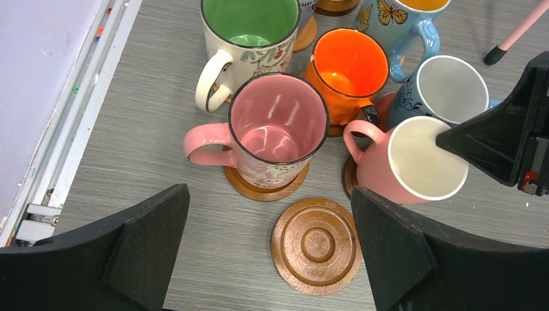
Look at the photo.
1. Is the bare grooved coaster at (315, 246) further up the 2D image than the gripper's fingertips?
no
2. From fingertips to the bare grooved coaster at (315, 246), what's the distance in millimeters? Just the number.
205
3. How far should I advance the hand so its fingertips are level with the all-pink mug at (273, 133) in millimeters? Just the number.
159
